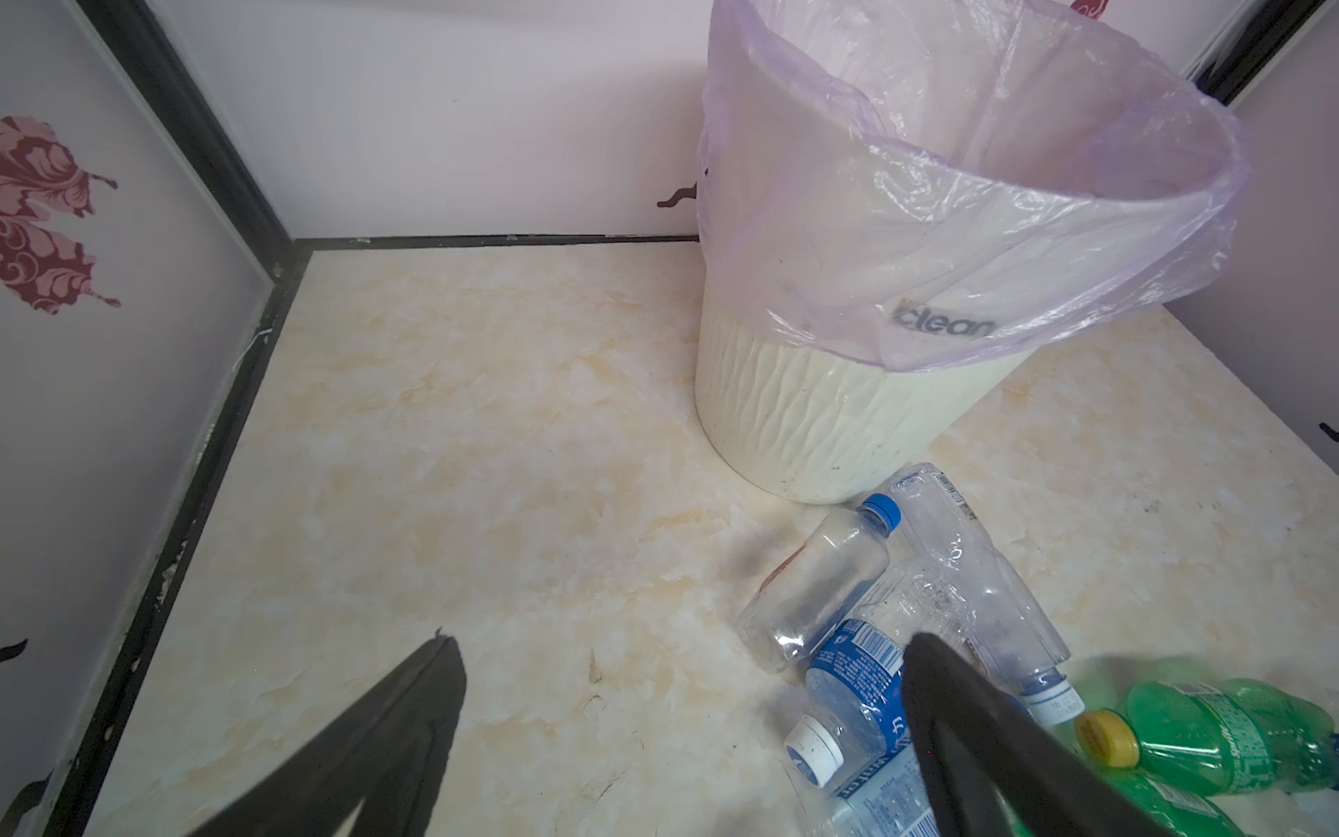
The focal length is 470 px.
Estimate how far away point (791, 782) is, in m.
0.31
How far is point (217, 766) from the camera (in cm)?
28.4
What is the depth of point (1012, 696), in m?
0.34
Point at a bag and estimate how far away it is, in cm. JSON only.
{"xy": [969, 181], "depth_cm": 17.5}
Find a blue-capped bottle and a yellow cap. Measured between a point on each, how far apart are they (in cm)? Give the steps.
Blue-capped bottle: pixel (802, 602), depth ≈ 32.6 cm
Yellow cap: pixel (1104, 734), depth ≈ 31.2 cm
Gap across the image ≈ 21.1 cm
Depth gap = 32.6 − 31.2 = 1.4 cm
Distance = √(gap across the image² + depth gap²) = √(21.1² + 1.4²) = 21.1 cm
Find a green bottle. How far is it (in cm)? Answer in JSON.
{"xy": [1234, 736], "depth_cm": 30.0}
